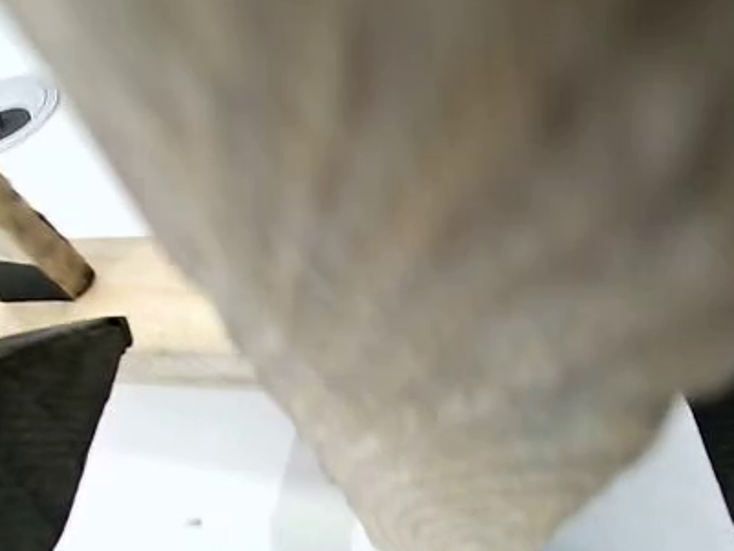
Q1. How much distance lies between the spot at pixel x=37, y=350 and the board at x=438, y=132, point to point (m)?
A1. Just about 0.066 metres.

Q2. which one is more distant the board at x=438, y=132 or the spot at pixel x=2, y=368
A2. The farther one is the spot at pixel x=2, y=368.

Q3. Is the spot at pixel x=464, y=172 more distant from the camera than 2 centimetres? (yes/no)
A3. yes

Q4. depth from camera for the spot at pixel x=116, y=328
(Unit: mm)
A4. That's 100 millimetres.

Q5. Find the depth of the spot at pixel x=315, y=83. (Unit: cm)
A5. 4.6 centimetres, roughly.

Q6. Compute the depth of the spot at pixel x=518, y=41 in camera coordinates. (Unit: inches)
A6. 1.6 inches or so.

